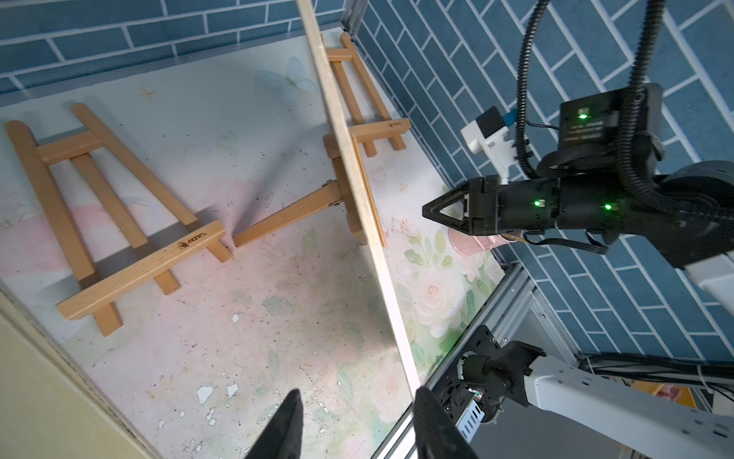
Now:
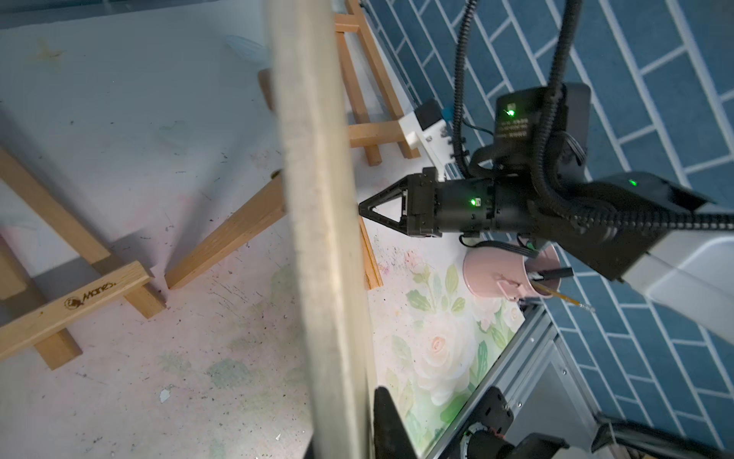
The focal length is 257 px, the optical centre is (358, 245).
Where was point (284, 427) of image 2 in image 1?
[320, 345]
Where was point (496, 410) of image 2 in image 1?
[484, 342]
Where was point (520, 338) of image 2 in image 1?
[502, 288]
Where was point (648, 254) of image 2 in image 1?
moved
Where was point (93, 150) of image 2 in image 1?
[178, 153]
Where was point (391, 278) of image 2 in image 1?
[391, 240]
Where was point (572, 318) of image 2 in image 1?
[544, 270]
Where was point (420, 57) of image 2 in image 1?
[400, 74]
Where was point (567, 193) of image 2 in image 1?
moved
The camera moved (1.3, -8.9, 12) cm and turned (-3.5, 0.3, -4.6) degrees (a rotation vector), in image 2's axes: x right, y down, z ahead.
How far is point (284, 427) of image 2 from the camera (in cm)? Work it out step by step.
Same point in image 1: (320, 345)
Lens distortion: small, but non-square pixels can throw off triangulation
Depth ≈ 32.6 cm
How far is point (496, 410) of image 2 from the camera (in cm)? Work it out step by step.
Same point in image 1: (484, 342)
Lens distortion: small, but non-square pixels can throw off triangulation
Depth ≈ 46.0 cm
